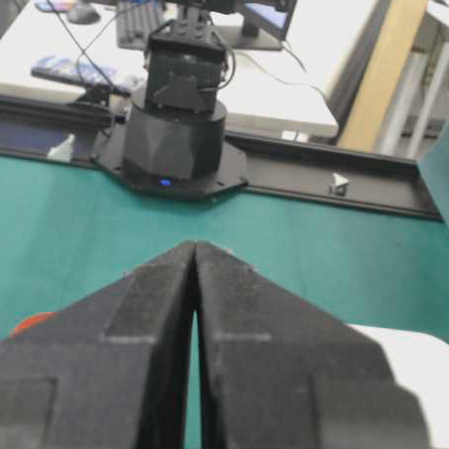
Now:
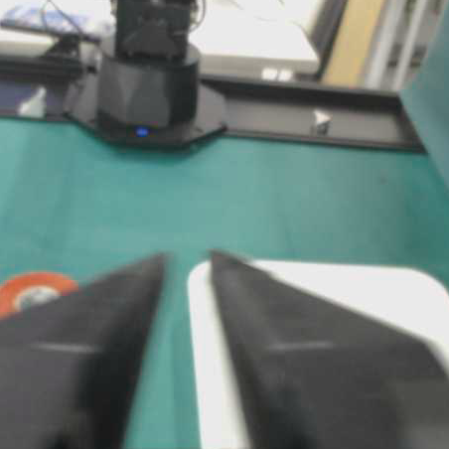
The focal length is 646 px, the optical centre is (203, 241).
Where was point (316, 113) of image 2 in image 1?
[334, 176]
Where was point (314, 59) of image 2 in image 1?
[332, 124]
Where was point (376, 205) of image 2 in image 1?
[392, 268]
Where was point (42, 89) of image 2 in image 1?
[71, 135]
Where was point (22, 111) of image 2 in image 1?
[51, 155]
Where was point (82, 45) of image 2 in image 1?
[112, 96]
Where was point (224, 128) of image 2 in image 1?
[245, 184]
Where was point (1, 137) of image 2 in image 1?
[28, 178]
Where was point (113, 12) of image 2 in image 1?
[146, 66]
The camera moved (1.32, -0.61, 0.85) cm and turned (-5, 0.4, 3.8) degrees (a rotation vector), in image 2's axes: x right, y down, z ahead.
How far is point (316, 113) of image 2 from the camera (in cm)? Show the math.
In image 1: (334, 176)
Lens distortion: small
With the camera's turn undone = (334, 176) rotated by (5, -0.4, -3.8) degrees = (324, 110)
Parallax in x = 324 - 316 = 8 px, too small to triangulate
Depth ≈ 85.8 cm
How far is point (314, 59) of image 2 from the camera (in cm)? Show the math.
In image 1: (332, 124)
Lens distortion: small
With the camera's turn undone = (332, 124) rotated by (5, -0.4, -3.8) degrees = (320, 57)
Parallax in x = 320 - 314 = 6 px, too small to triangulate
Depth ≈ 119.2 cm
